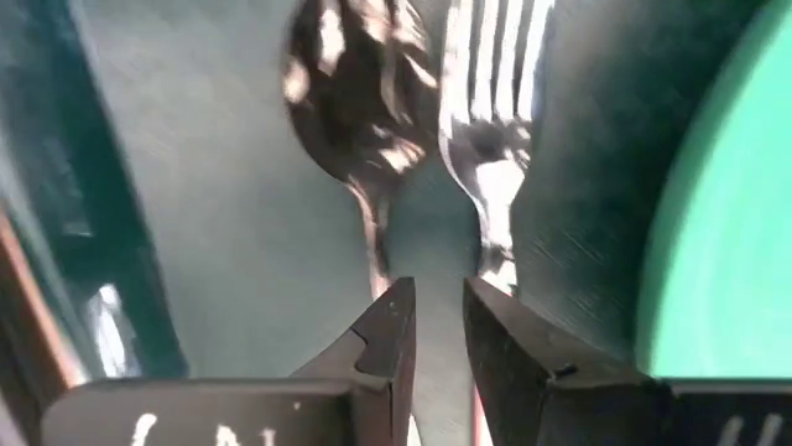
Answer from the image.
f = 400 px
1. left or right for the spoon at 349,88
left
2. Is 4 centimeters more than the distance from the fingertips to the fork at 488,93? True or false?
false
3. Approach-axis distance from fingertips to the spoon at 349,88, please. Answer in centimeters. Leave out the unit.
1.6
4. In its own camera frame, must the tool tip rise or drop to point straight at the spoon at 349,88?
up
